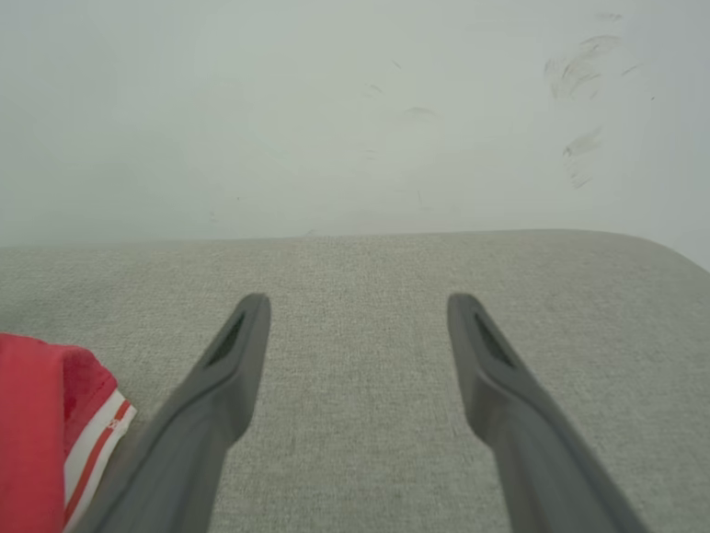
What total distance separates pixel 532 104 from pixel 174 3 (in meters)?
0.426

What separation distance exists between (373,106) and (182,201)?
0.911 ft

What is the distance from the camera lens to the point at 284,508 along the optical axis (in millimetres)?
183

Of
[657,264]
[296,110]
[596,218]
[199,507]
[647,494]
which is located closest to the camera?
[199,507]

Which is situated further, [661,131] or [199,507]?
[661,131]

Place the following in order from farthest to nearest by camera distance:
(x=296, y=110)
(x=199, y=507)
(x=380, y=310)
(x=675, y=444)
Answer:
(x=296, y=110)
(x=380, y=310)
(x=675, y=444)
(x=199, y=507)

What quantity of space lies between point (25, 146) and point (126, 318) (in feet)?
1.353

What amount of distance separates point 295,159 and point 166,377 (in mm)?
385

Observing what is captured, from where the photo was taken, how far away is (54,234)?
612 millimetres

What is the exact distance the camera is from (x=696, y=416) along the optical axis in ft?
0.734

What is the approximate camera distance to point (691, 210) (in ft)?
2.057

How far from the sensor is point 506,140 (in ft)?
1.871

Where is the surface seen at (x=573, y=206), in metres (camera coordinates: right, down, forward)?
(0.302, -0.083, 0.619)

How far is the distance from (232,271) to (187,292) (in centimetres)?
4.1

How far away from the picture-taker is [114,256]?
386mm

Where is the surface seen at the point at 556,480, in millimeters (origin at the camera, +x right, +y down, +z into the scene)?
(29, 31, 63)

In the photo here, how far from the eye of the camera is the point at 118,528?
0.058m

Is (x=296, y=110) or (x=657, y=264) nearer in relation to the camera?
(x=657, y=264)

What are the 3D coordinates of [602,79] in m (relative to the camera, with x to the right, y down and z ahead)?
(0.297, -0.224, 0.537)

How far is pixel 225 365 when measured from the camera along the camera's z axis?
86 millimetres

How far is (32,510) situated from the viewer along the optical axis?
0.478 feet

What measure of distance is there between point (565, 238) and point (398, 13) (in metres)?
0.304

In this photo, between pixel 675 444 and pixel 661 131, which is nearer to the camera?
pixel 675 444
